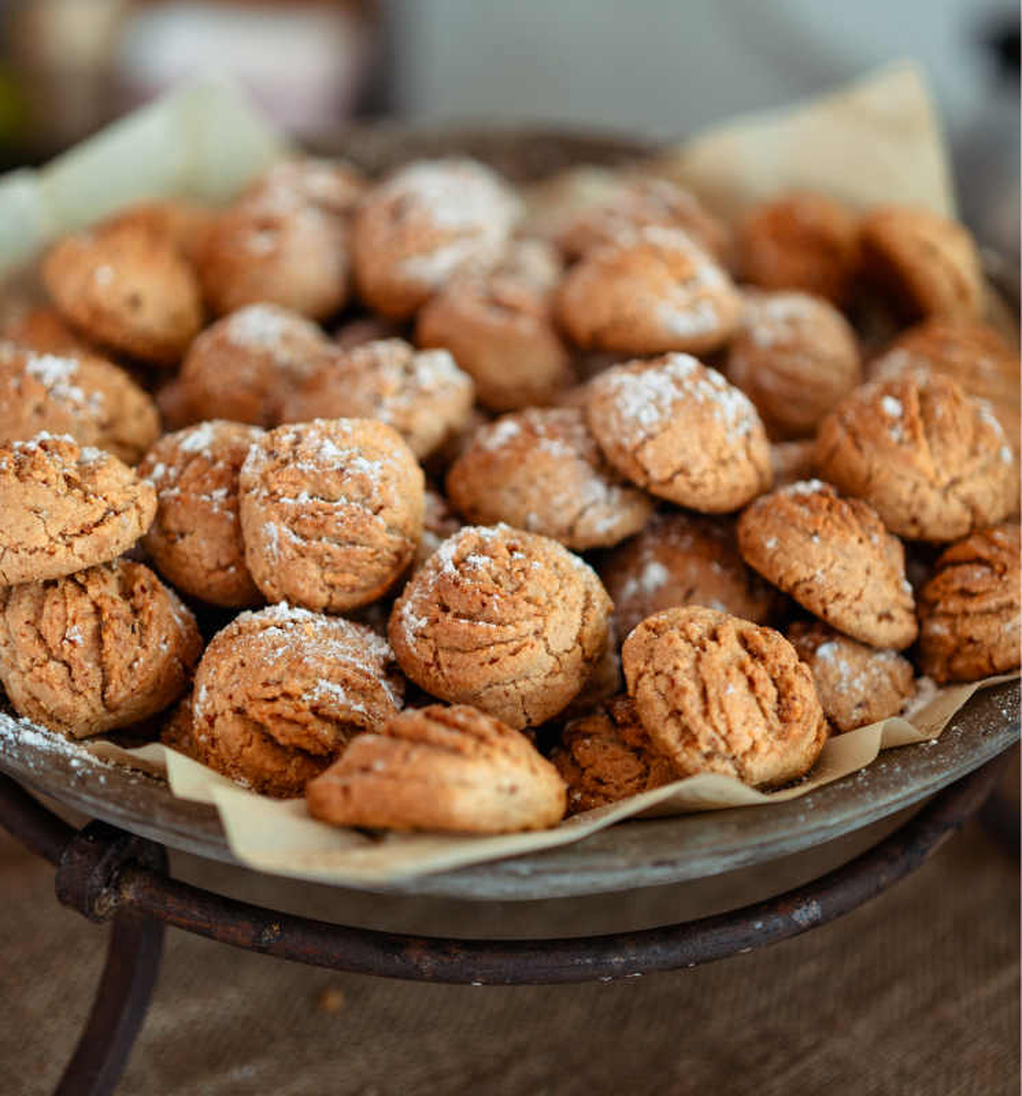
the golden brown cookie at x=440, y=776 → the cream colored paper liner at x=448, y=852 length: 15 mm
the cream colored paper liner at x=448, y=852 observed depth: 284 mm
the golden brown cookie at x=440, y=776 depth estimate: 292 mm
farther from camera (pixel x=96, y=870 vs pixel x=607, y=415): pixel x=607, y=415
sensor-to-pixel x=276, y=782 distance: 326 mm
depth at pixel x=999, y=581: 353 mm
